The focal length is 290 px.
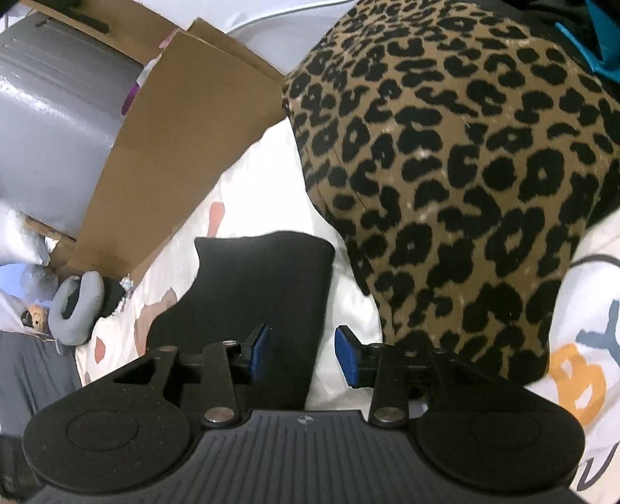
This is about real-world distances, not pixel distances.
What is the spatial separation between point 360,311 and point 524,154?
138mm

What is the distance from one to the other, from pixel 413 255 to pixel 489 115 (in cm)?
8.7

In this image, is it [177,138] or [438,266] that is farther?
[177,138]

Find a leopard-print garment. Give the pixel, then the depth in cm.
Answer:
(457, 186), 12.0 cm

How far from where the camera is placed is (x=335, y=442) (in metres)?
0.049

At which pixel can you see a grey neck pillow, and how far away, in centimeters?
(78, 314), 64.9 centimeters

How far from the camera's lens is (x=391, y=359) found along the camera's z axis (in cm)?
8.4

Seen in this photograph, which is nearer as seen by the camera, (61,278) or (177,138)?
(177,138)

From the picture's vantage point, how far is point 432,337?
13.5 centimetres

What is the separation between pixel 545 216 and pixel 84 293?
98.2 centimetres

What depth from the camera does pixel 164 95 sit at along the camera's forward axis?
29.3 cm

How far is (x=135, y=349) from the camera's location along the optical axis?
0.504 metres

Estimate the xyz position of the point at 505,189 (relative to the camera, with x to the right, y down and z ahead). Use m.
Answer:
(0.090, -0.033, 0.105)

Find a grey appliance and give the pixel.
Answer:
(50,116)

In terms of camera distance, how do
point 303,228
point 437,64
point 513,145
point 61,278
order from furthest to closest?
point 61,278, point 303,228, point 437,64, point 513,145

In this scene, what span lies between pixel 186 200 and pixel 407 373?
0.542m

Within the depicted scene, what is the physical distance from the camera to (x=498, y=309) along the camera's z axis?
10.7 centimetres

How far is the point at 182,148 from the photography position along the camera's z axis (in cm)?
39.5

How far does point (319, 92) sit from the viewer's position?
0.616 feet

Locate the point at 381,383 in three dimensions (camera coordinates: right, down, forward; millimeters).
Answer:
(20, 32, 70)
